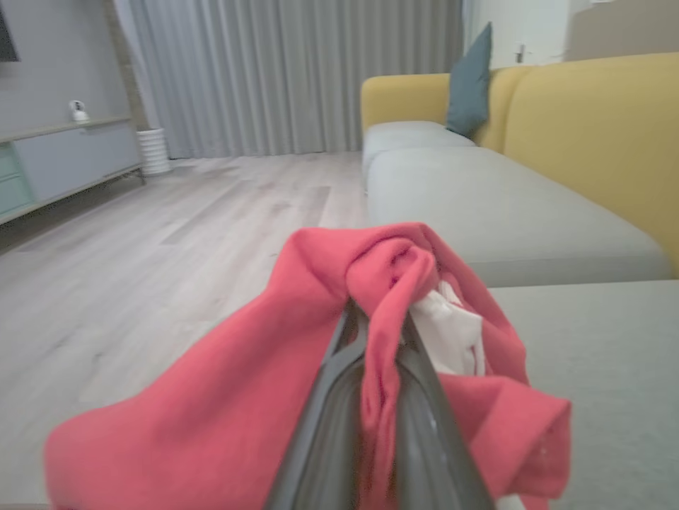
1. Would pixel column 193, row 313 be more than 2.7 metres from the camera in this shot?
No
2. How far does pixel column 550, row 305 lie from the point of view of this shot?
Approx. 0.39 metres
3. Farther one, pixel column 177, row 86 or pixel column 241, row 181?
Pixel column 177, row 86
